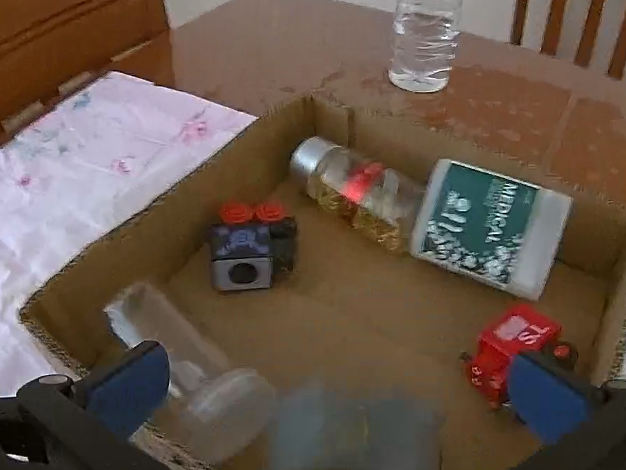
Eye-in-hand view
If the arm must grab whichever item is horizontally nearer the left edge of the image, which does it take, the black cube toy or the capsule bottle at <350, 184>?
the black cube toy
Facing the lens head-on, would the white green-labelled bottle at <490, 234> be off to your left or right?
left
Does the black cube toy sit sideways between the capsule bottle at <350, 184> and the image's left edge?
yes
